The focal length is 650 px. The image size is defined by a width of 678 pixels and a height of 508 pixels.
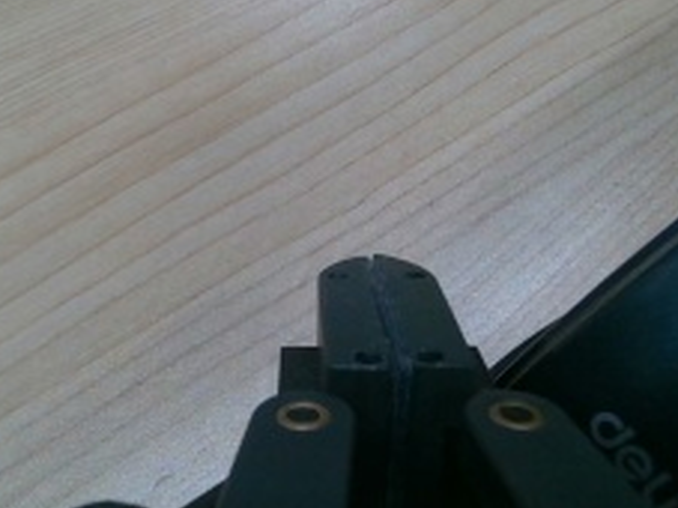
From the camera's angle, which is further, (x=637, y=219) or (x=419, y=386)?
(x=637, y=219)

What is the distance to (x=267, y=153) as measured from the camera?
0.502ft

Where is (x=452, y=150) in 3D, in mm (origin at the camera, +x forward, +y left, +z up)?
(153, -26, 24)

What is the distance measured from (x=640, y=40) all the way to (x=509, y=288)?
0.259 ft

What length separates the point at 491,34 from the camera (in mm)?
170

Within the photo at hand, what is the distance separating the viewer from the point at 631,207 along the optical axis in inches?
5.73

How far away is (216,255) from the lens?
0.463ft

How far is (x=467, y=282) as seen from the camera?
0.452 ft

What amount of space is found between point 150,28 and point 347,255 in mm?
86

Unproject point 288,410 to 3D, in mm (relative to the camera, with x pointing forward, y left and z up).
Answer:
(74, 6, -18)

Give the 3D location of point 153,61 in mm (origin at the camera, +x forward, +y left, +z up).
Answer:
(167, 48, 50)

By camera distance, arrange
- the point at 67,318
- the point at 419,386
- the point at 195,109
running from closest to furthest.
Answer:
the point at 419,386, the point at 67,318, the point at 195,109

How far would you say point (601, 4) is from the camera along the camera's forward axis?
6.83 inches

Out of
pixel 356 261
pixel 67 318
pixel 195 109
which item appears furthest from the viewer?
pixel 195 109

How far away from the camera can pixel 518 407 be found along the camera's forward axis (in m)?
0.075

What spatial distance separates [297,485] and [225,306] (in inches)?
3.06

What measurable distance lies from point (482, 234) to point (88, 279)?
86 mm

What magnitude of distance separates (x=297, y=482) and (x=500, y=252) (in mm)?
91

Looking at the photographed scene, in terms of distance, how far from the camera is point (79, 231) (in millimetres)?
144

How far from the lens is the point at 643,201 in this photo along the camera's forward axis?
146mm

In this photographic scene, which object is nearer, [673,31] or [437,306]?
[437,306]

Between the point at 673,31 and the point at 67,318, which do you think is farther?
the point at 673,31

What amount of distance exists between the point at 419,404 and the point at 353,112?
9.6 centimetres
